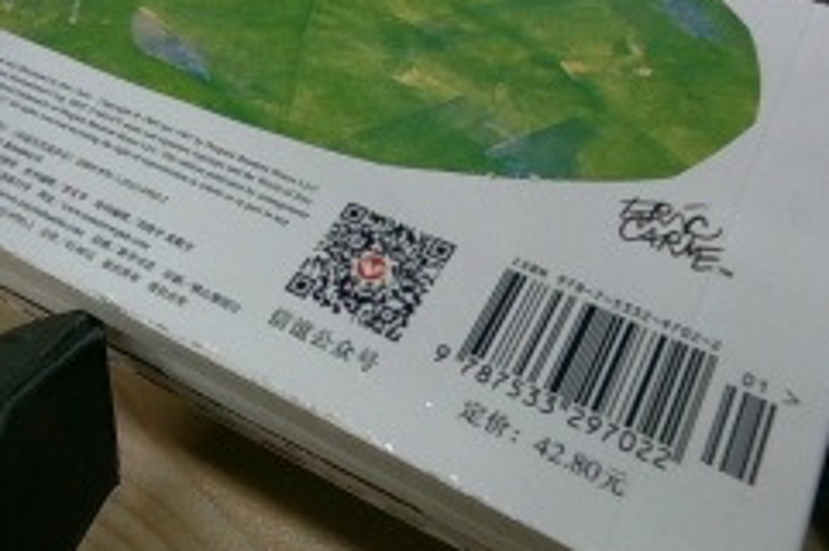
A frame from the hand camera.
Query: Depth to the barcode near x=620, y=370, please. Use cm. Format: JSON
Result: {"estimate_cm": 7}
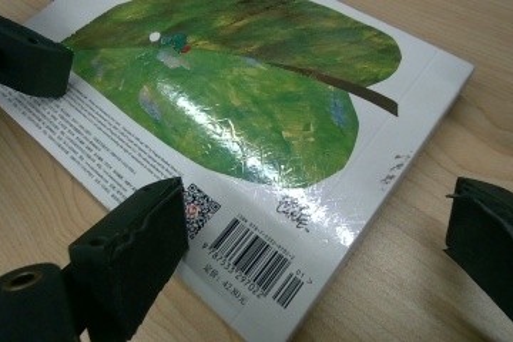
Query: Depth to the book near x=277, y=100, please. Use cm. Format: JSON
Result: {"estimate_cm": 11}
